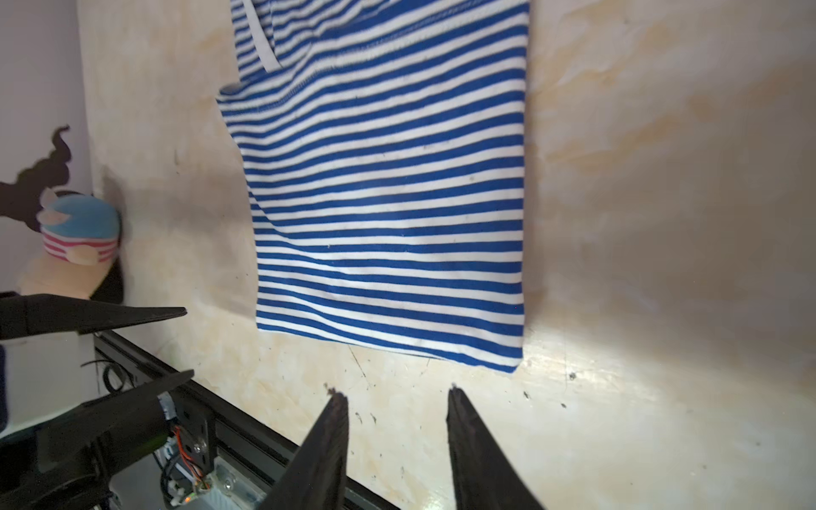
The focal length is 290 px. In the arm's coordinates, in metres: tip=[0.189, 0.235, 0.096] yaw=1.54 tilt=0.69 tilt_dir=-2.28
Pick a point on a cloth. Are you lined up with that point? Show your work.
Cloth: at (375, 124)
Spot straight below the gripper: (472, 331)
Error right in the image ~ -0.063 m
Error up in the image ~ 0.118 m
Image right, in the arm's axes = (cos(yaw), sin(yaw)) = (cos(1.54), sin(1.54)) = (0.031, 1.000)
Image up, in the arm's axes = (-sin(yaw), cos(yaw)) = (-1.000, 0.031)
Move = error right * image right + error up * image up = -0.063 * (0.031, 1.000) + 0.118 * (-1.000, 0.031) = (-0.120, -0.059) m
Target = tip + move = (0.189, 0.235) + (-0.120, -0.059) = (0.069, 0.176) m
Length of the move = sqrt((-0.120)**2 + (-0.059)**2) = 0.134 m
Lined up (within 0.02 m)? 0.134 >= 0.02, so no
